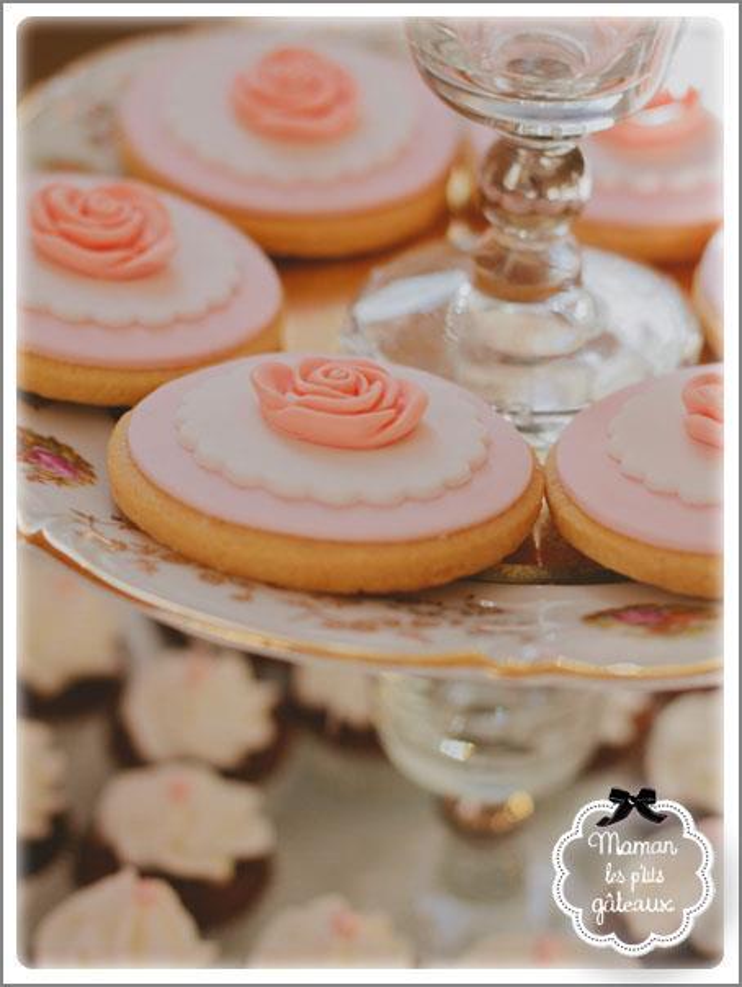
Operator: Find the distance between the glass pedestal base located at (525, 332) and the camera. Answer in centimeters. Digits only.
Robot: 46.4
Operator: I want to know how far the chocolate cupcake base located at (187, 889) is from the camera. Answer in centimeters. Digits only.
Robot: 55.9
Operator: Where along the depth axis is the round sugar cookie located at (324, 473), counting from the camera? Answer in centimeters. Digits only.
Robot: 40.2
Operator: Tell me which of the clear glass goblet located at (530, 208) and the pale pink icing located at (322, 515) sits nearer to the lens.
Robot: pale pink icing
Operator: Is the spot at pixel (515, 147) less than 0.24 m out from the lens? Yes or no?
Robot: No.
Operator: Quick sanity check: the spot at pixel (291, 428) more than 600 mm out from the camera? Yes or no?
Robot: No.
